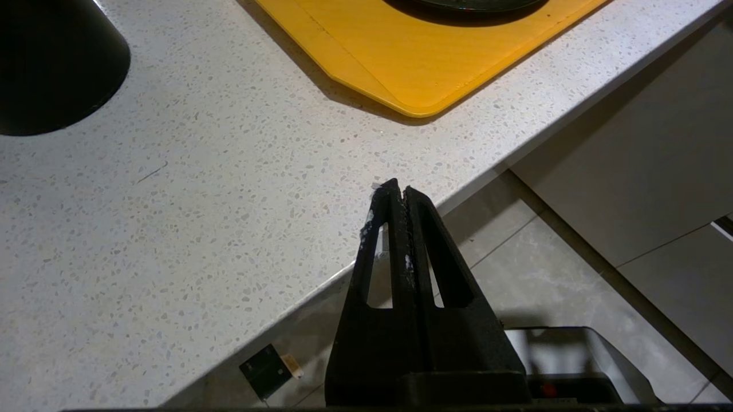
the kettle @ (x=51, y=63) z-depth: 262 millimeters
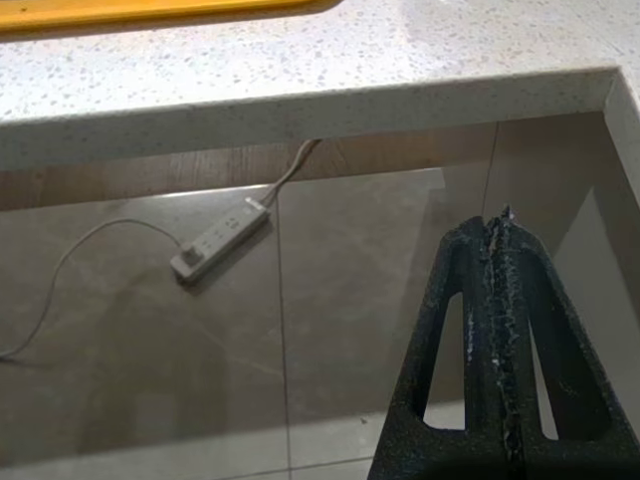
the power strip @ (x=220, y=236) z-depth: 1288 millimeters
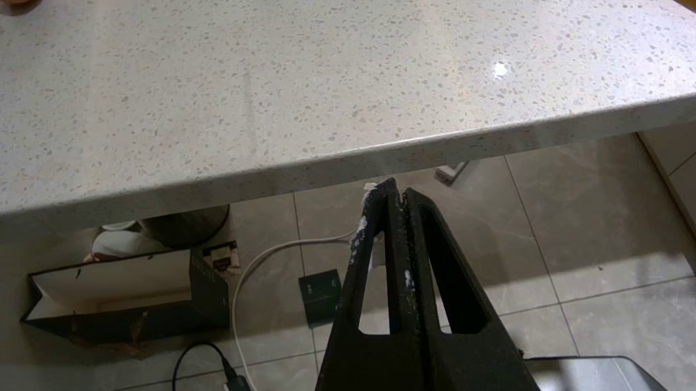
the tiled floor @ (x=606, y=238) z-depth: 1112 millimeters
